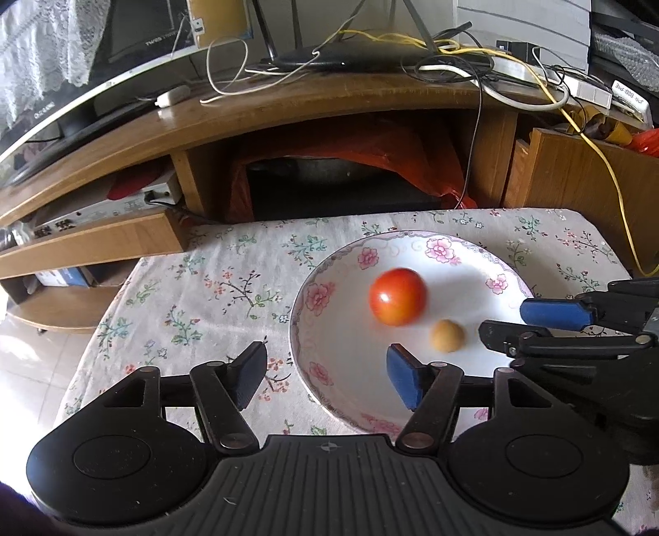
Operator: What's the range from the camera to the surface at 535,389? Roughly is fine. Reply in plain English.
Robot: The depth at the surface at 535,389 is 3in.
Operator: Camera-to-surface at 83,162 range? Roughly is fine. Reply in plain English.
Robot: The surface at 83,162 appears at a camera distance of 11in.
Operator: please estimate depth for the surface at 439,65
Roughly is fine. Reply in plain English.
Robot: In this image, the depth of the surface at 439,65 is roughly 12in.
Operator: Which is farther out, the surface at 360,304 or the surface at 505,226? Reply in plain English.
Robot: As for the surface at 360,304 and the surface at 505,226, the farther away is the surface at 505,226.
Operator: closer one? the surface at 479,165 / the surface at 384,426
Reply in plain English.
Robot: Depth-wise, of the surface at 479,165 and the surface at 384,426, the nearer is the surface at 384,426.
